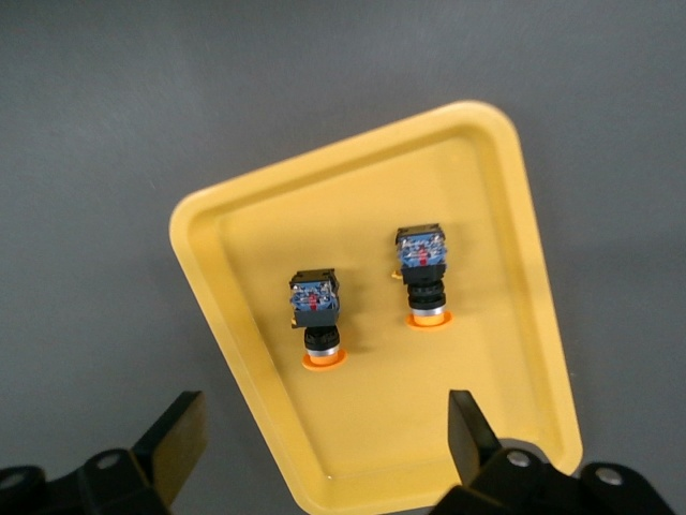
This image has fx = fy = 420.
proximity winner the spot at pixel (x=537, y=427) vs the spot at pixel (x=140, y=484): the spot at pixel (x=140, y=484)
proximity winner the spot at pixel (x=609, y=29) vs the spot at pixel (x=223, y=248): the spot at pixel (x=609, y=29)
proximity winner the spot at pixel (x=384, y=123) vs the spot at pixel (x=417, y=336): the spot at pixel (x=384, y=123)
